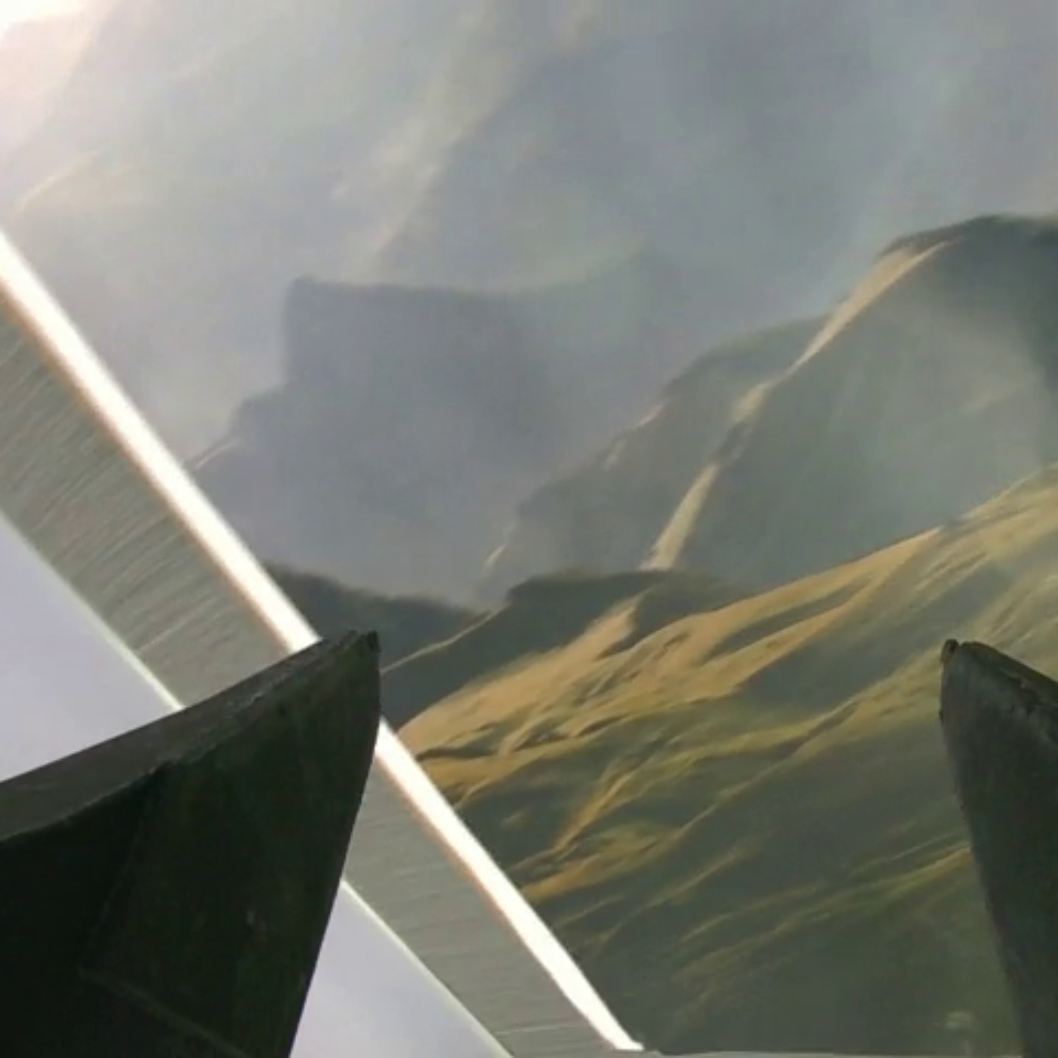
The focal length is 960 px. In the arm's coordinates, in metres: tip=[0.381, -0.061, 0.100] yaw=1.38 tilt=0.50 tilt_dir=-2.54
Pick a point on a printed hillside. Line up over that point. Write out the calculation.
Printed hillside: at (691, 770)
Spot straight below the gripper: (792, 444)
Gap right in the picture ≈ -0.025 m
Gap up in the picture ≈ -0.114 m
Picture right, in the arm's axes = (cos(yaw), sin(yaw)) = (cos(1.38), sin(1.38)) = (0.190, 0.982)
Picture up, in the arm's axes = (-sin(yaw), cos(yaw)) = (-0.982, 0.190)
Move = gap right × picture right + gap up × picture up = -0.025 × (0.190, 0.982) + (-0.114) × (-0.982, 0.190) = (0.107, -0.046) m
Goal = tip + move = (0.381, -0.061) + (0.107, -0.046) = (0.488, -0.107) m
Length of the move = √(0.107² + (-0.046)²) = 0.116 m
Lined up already (within 0.02 m)? 0.116 ≥ 0.02, so no
